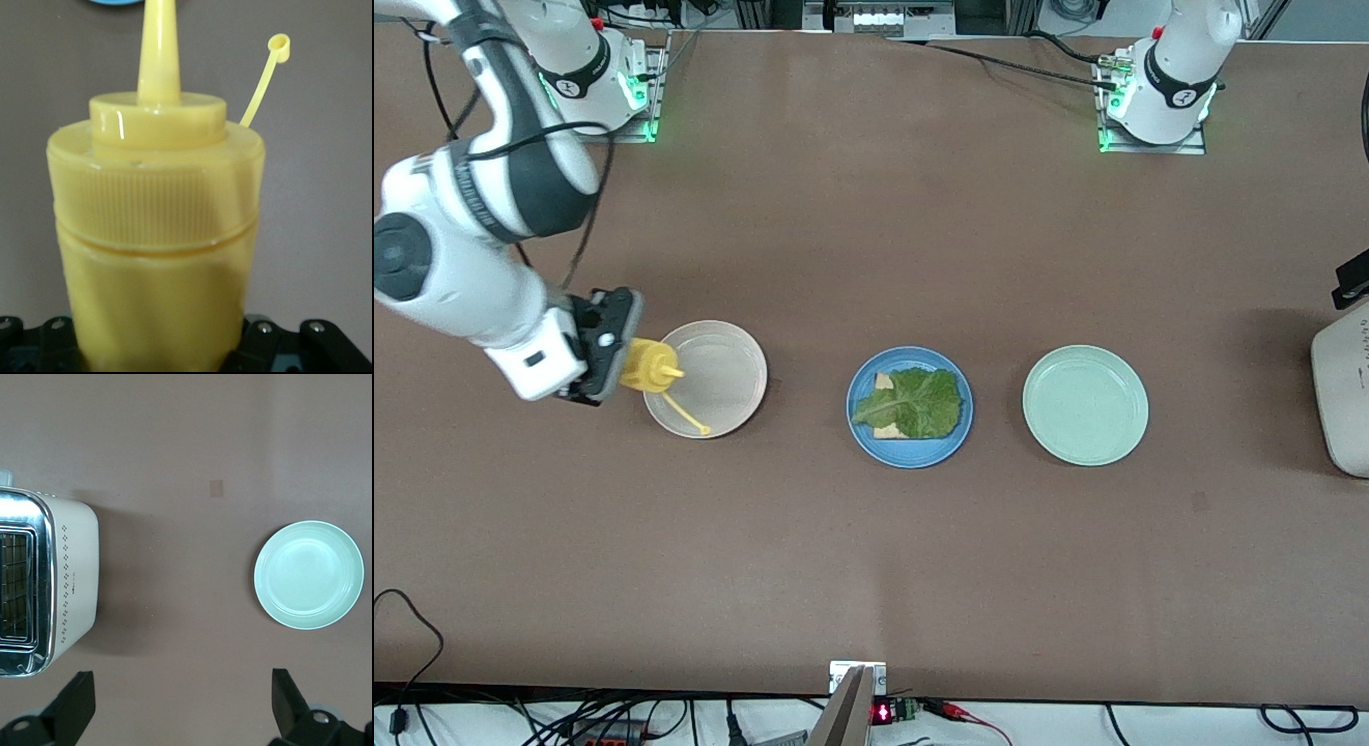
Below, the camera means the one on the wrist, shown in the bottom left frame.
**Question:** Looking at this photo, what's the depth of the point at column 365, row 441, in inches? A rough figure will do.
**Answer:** 20in

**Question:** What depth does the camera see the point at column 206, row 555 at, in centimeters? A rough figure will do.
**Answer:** 56cm

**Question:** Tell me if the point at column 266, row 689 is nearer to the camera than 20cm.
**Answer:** nope

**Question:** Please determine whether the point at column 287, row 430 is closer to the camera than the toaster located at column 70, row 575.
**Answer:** nope

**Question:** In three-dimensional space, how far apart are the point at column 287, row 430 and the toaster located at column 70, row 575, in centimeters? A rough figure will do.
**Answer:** 43cm

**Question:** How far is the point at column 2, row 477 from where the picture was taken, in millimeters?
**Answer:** 560mm

